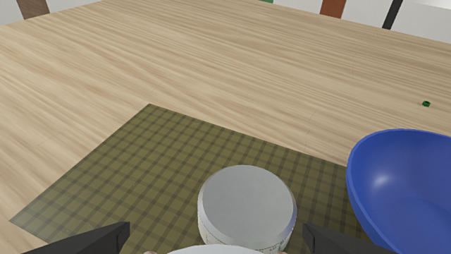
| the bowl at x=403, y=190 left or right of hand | right |
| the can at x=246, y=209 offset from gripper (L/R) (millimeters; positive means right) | 24 |
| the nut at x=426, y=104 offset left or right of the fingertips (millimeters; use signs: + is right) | 320 |
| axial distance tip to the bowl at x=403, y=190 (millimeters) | 142 |
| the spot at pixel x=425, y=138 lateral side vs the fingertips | right |
